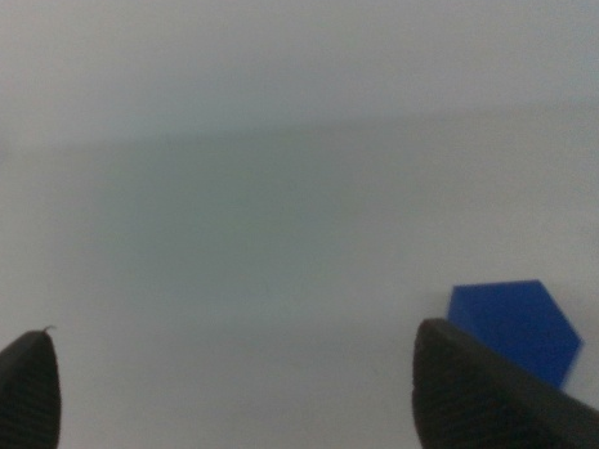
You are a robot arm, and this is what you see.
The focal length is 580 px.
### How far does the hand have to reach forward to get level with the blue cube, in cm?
Around 17.2 cm.

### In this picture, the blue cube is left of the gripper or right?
Right.

